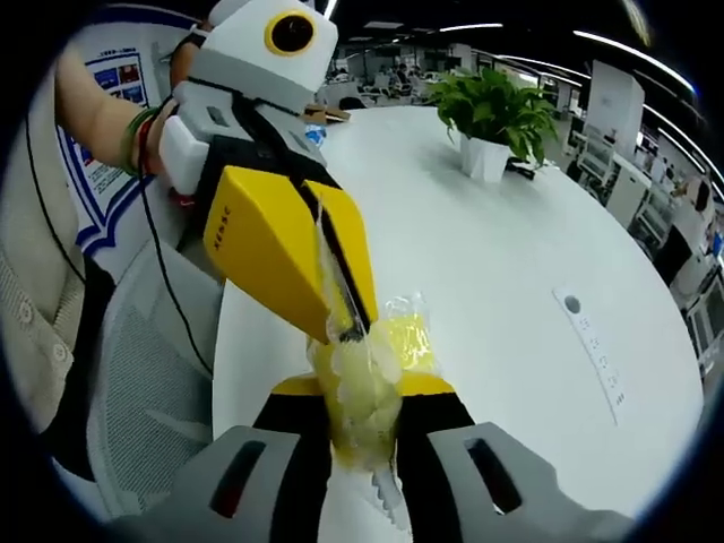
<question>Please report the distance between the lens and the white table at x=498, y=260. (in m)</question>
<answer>around 0.390m</answer>
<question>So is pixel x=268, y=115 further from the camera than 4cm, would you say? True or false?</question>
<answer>true</answer>
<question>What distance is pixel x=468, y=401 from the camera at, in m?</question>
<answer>around 0.239m</answer>
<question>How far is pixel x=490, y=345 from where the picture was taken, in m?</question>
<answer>around 0.286m</answer>
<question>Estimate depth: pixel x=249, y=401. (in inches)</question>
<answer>around 9.9in</answer>
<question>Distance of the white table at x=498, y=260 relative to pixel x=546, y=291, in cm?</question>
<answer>around 11.2cm</answer>
